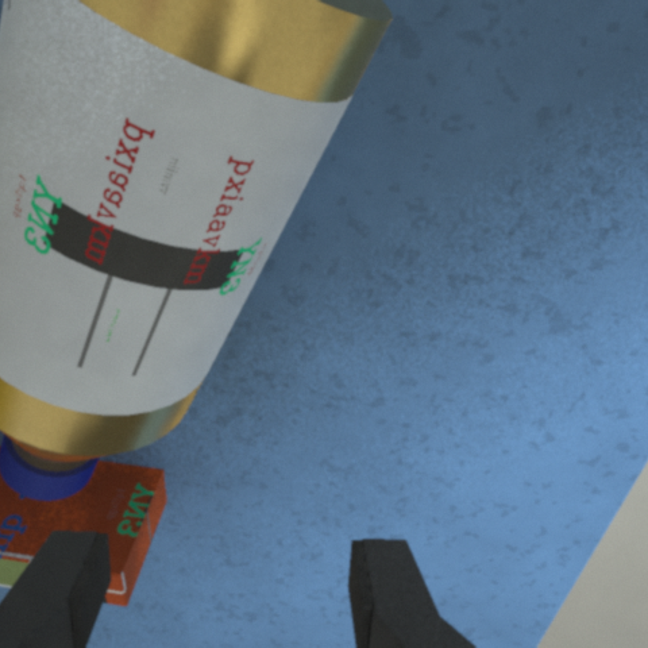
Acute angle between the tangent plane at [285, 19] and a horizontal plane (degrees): 31°
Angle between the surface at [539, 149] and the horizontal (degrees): 0°
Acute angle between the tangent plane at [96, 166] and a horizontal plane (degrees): 1°
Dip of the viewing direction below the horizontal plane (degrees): 55°
